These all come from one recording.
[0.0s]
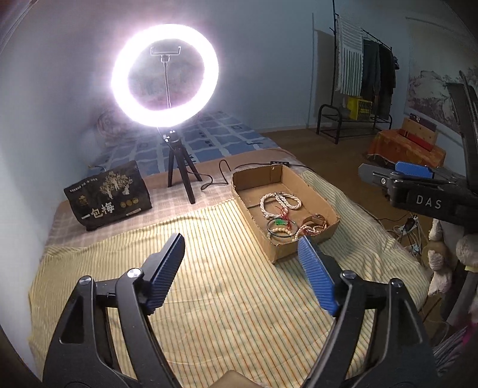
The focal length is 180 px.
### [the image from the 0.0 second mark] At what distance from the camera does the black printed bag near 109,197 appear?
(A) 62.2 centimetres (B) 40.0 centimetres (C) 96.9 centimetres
B

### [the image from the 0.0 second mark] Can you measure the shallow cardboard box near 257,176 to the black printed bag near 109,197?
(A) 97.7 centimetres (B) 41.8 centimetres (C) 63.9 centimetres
B

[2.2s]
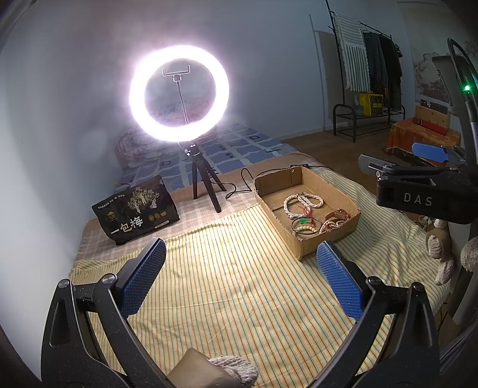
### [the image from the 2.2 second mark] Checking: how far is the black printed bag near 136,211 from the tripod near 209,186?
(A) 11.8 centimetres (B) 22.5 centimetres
B

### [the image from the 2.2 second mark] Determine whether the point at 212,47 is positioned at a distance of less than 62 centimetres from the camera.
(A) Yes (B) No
B

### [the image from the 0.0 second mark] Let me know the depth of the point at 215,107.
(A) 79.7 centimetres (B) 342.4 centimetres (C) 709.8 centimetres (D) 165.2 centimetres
D

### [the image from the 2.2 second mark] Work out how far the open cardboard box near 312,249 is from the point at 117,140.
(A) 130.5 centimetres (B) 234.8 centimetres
A

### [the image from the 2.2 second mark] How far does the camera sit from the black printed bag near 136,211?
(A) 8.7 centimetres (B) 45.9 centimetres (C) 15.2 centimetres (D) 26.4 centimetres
B

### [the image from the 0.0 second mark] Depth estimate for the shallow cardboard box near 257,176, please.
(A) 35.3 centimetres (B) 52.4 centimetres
B

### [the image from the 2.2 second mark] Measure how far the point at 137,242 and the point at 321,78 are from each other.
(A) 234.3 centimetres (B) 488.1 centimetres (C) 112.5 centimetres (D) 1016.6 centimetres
A

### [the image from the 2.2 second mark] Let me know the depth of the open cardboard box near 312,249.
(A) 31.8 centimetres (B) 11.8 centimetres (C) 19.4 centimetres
A

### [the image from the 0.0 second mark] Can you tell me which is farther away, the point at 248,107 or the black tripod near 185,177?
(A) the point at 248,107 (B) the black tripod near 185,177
A

